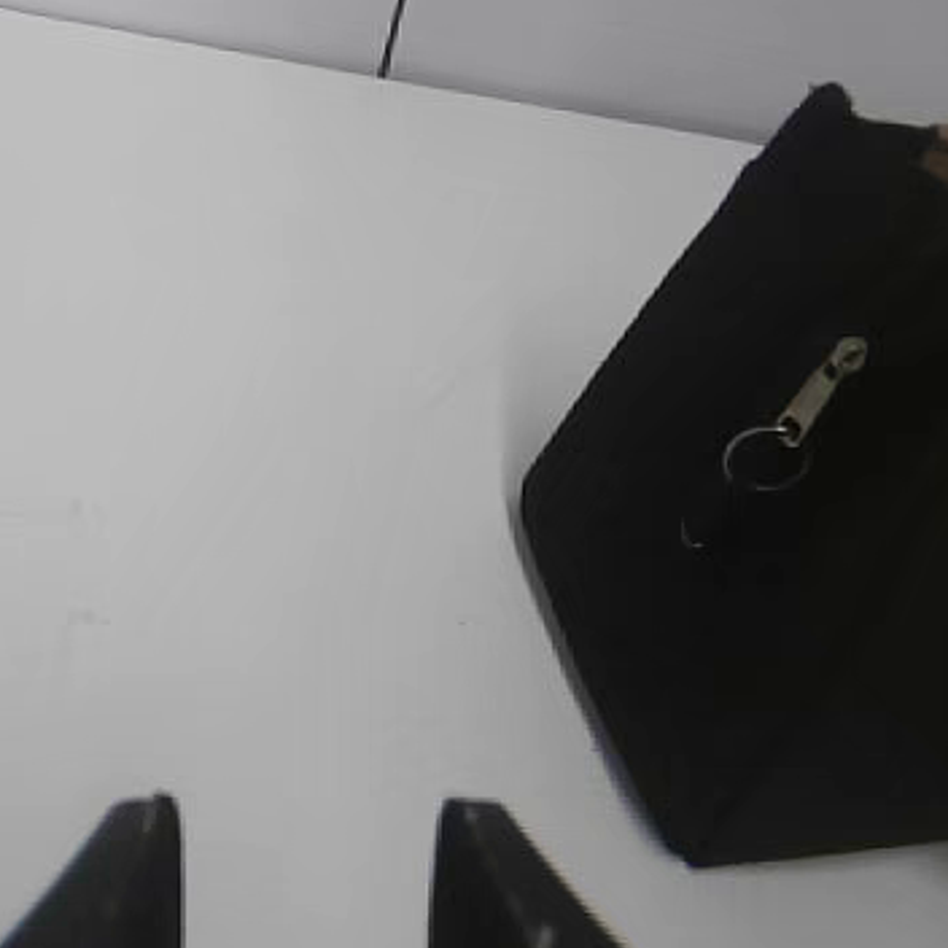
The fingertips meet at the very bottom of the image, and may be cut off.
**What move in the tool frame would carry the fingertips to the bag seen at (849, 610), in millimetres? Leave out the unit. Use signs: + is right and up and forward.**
(144, -67, 222)

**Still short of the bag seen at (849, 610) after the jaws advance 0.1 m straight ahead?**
Yes.

